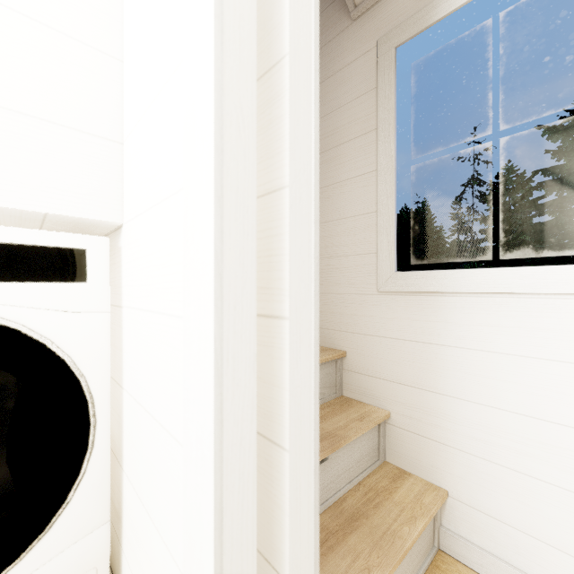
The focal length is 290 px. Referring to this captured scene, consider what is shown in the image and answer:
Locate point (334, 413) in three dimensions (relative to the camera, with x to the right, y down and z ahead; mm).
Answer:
(240, 634, 1434)

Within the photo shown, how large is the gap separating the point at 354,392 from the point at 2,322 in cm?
151

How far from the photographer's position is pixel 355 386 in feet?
5.30

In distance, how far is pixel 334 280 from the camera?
1722 millimetres

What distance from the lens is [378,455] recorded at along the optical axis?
146 centimetres

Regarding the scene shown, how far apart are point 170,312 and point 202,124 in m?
0.32

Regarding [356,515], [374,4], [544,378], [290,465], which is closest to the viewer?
[290,465]

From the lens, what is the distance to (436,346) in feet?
4.27

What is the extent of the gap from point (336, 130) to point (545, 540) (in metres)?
2.06

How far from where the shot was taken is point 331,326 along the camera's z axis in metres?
1.74

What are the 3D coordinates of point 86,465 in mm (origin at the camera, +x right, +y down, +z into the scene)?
(-501, 445, 718)

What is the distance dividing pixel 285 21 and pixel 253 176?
0.95ft

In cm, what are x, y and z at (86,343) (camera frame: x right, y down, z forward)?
(-50, 14, 71)

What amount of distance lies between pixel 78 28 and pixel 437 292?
4.89 feet

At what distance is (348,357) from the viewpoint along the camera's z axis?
165 cm

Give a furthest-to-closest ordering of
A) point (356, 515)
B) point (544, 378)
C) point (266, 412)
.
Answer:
point (356, 515), point (544, 378), point (266, 412)

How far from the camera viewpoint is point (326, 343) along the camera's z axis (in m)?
1.77

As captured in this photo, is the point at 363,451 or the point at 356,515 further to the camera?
the point at 363,451

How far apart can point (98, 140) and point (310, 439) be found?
0.86 m

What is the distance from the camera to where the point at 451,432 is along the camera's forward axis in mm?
1256

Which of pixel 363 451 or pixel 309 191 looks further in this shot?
pixel 363 451

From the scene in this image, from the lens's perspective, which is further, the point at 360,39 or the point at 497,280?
the point at 360,39

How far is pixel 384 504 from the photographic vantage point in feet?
3.88
